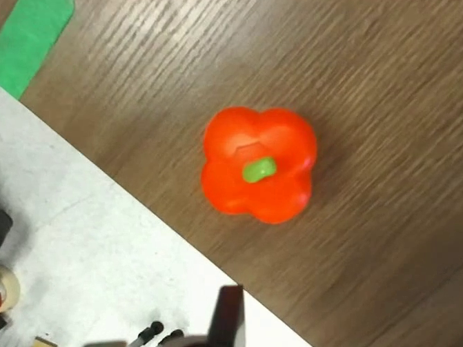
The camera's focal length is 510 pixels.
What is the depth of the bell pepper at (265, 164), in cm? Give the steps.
Real size ≈ 4.6 cm
Endpoints: (205, 161), (312, 168)
Size in the image = √((312 − 205)² + (168 − 161)²) = 107 px
Depth = focal length × real size / size in the image = 510 × 4.6 / 107 = 21.9 cm
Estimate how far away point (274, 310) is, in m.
0.28
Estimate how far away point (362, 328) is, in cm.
28.1
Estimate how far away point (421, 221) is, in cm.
25.5
